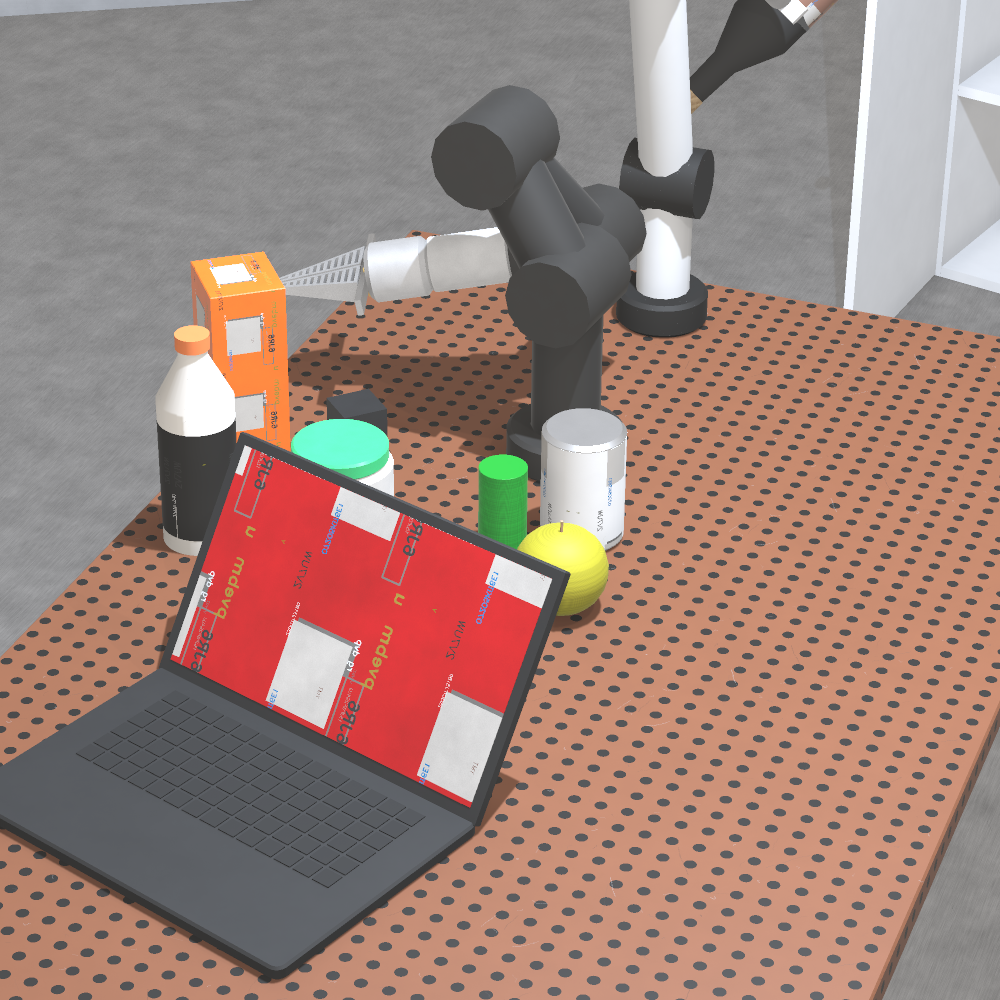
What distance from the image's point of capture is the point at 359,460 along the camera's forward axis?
244.1 centimetres

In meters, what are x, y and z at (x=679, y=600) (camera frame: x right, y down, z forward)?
(0.153, 0.086, 2.532)

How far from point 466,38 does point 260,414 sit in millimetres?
2662

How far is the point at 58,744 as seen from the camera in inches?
91.54

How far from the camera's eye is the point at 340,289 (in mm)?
2762

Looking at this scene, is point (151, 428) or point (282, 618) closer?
point (282, 618)

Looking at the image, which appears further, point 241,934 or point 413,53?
point 413,53

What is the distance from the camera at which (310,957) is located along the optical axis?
2121 mm

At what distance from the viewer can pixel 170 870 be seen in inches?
86.25

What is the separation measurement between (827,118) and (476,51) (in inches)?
25.47

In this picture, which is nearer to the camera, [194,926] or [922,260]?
[194,926]

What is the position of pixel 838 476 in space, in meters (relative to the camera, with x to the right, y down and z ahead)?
(0.310, -0.022, 2.713)

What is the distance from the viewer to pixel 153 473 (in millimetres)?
3916

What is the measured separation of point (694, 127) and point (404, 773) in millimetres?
2766

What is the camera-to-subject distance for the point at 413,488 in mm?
2688

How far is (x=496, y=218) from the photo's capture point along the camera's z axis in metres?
2.615

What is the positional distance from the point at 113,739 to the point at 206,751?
76 millimetres

